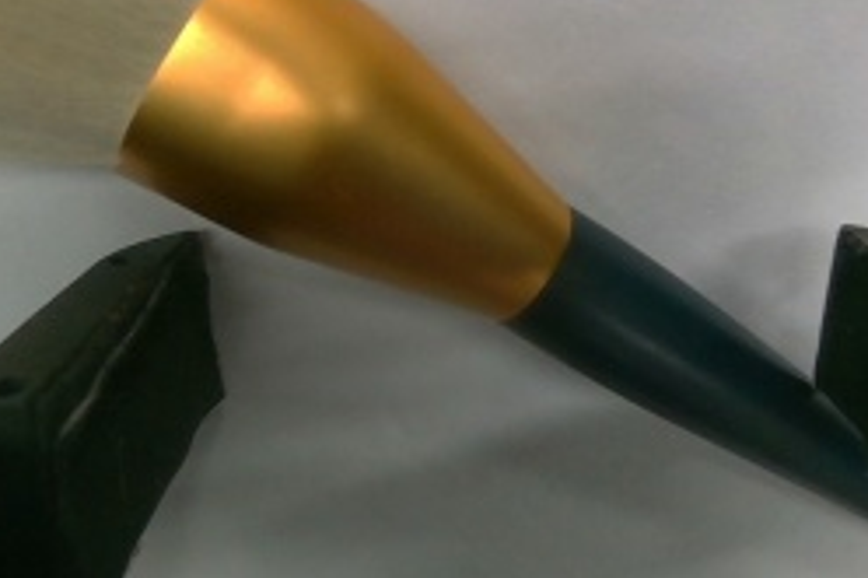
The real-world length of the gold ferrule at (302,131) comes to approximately 0.043 m.
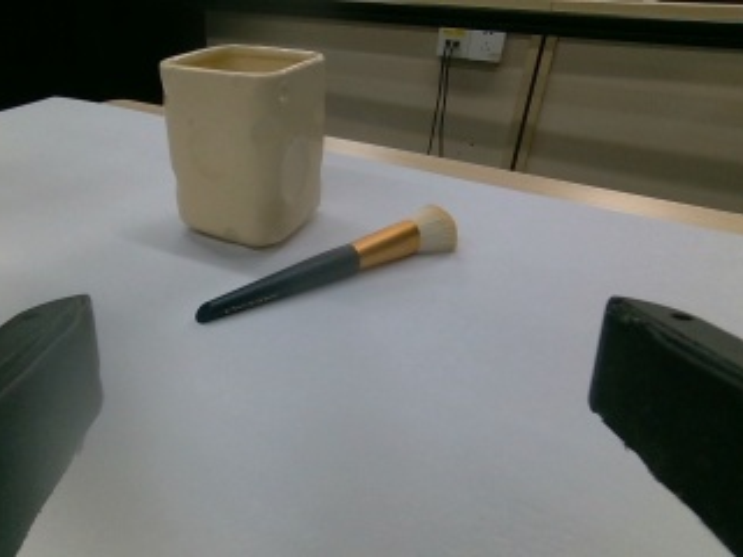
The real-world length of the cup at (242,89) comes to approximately 0.137 m.
